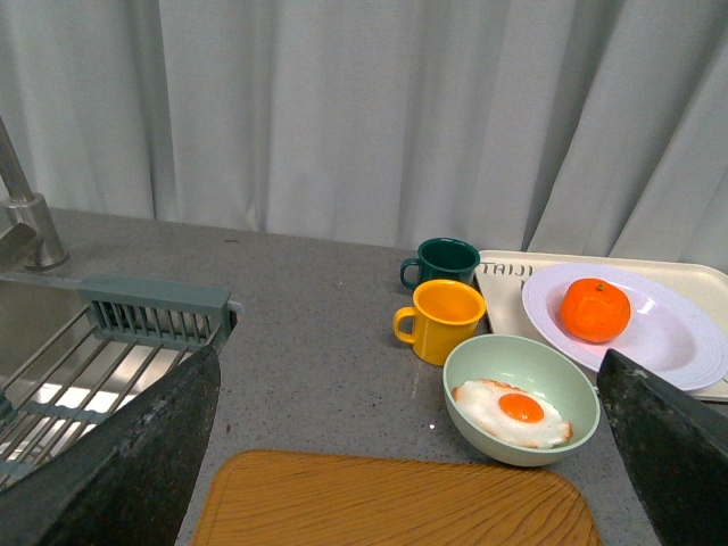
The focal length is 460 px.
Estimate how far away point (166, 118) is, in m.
0.650
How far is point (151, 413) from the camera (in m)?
0.075
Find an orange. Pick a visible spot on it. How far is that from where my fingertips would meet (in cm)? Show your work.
Where the fingertips would meet: pixel (409, 362), depth ≈ 10.2 cm
Orange: pixel (595, 309), depth ≈ 50.9 cm
Forward = object depth - fingertip depth = 50.9 - 10.2 = 40.7 cm
Right of the fingertips ≈ 25.2 cm
Down from the fingertips ≈ 1.6 cm
Straight-line distance = √(forward² + right² + down²) = √(40.7² + 25.2² + 1.6²) = 47.9 cm
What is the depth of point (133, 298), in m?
0.566
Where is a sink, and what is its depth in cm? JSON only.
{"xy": [68, 374], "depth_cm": 53.6}
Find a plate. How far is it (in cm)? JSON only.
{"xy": [667, 341], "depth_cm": 54.1}
